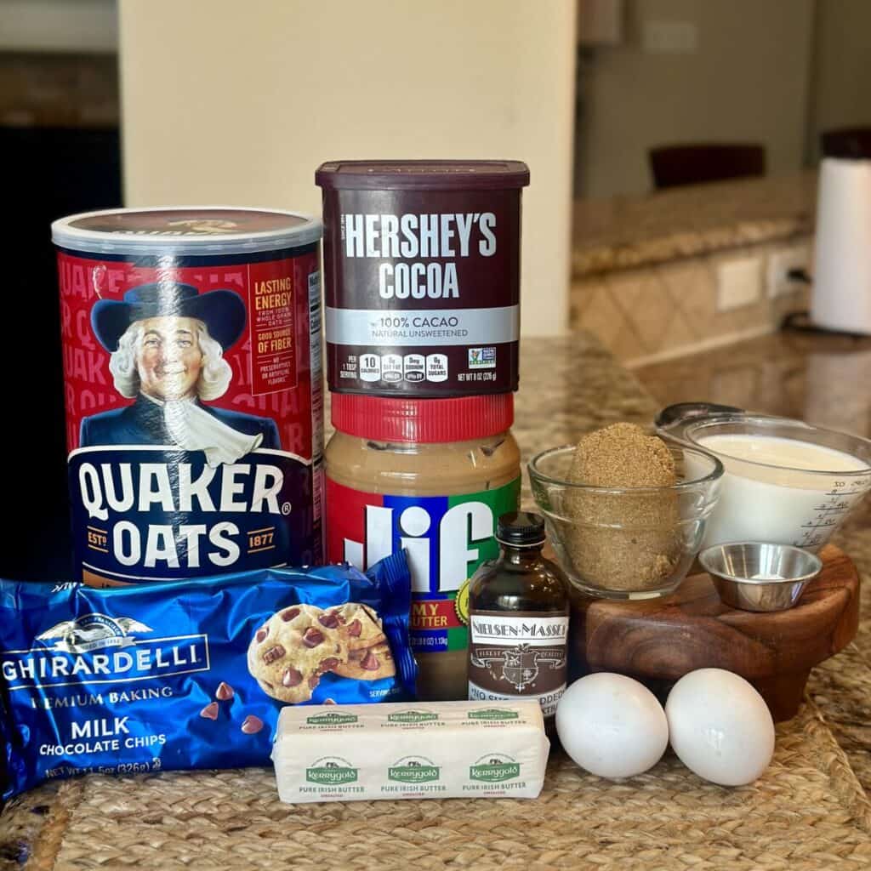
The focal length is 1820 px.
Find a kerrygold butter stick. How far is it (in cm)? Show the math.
Position in the image: (408, 751)
Edge pixels: (273, 756), (547, 748)
Span in the image = √((547 - 273)² + (756 - 748)²) = 274 px
True span ≈ 12.6 cm
Depth = focal length × true span / span in the image = 1820 × 12.6 / 274 = 83.7 cm
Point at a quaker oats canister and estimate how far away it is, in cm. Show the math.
Position in the image: (192, 390)
Edge pixels: (187, 210), (195, 576)
Span in the image = √((195 - 187)² + (576 - 210)²) = 366 px
True span ≈ 17.5 cm
Depth = focal length × true span / span in the image = 1820 × 17.5 / 366 = 87.0 cm
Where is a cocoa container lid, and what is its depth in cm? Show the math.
Position in the image: (423, 174)
Edge pixels: (315, 174), (529, 174)
Span in the image = 529 - 315 = 214 px
True span ≈ 10.2 cm
Depth = focal length × true span / span in the image = 1820 × 10.2 / 214 = 86.7 cm
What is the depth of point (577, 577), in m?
0.913
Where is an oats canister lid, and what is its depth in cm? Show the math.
Position in the image: (185, 231)
Edge pixels: (51, 231), (321, 229)
Span in the image = √((321 - 51)² + (231 - 229)²) = 270 px
True span ≈ 13.1 cm
Depth = focal length × true span / span in the image = 1820 × 13.1 / 270 = 88.3 cm
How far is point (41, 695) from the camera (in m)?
0.855
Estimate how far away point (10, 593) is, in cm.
85.5
